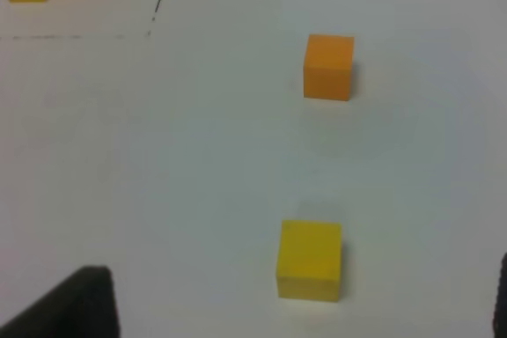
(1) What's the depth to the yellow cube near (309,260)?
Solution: 288 mm
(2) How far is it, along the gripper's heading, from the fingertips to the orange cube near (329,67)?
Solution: 264 mm
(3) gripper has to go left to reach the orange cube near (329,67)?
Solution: nope
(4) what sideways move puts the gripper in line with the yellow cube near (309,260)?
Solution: right 16 mm
